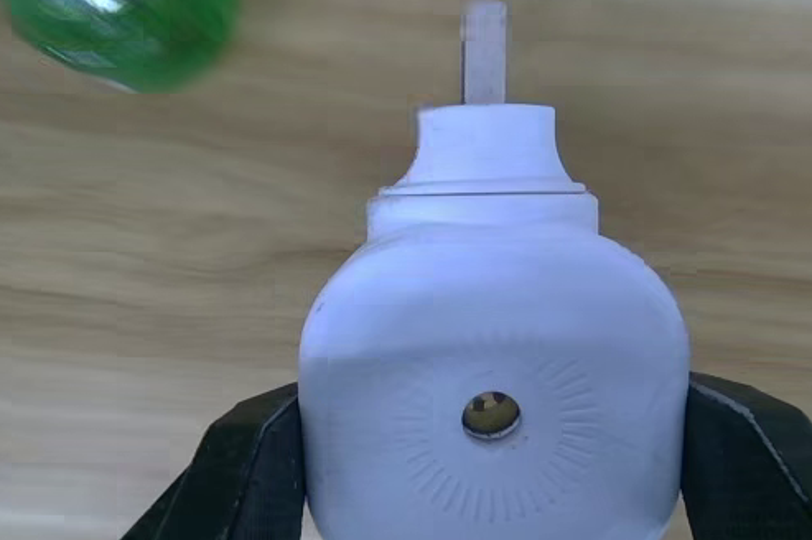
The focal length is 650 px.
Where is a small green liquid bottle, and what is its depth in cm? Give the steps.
Pixel: (134, 10)
Edges: (9, 13), (236, 13)
Apparent size = 236 - 9 = 227 px
Physical size ≈ 4.3 cm
Distance = focal length · physical size / apparent size = 650 · 4.3 / 227 = 12.3 cm
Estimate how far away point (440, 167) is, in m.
0.093
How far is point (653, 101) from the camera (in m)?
0.149
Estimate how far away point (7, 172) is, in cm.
15.8
